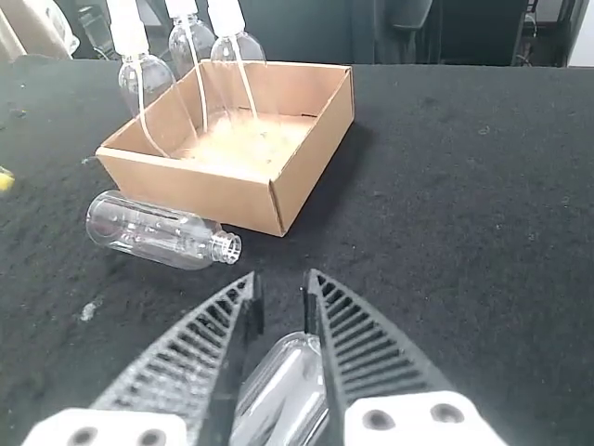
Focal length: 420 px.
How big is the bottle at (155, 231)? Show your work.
True size ≈ 10.8 cm
Endpoints: (87, 212), (238, 256)
Size in pixels = sqrt((238 - 87)^2 + (256 - 212)^2) = 157 px
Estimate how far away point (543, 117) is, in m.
0.319
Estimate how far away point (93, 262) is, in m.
0.291
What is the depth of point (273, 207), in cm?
25.7
